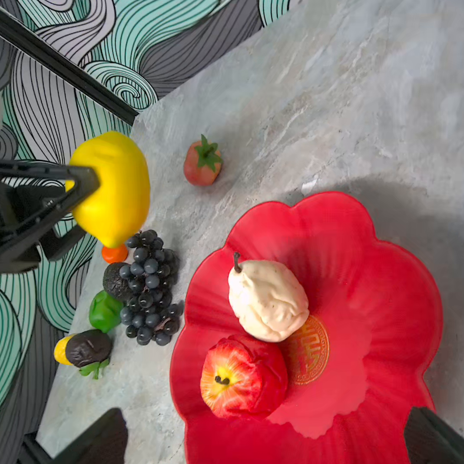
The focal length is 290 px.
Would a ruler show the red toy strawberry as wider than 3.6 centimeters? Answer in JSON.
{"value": true}

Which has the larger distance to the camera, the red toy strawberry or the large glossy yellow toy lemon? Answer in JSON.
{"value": "red toy strawberry"}

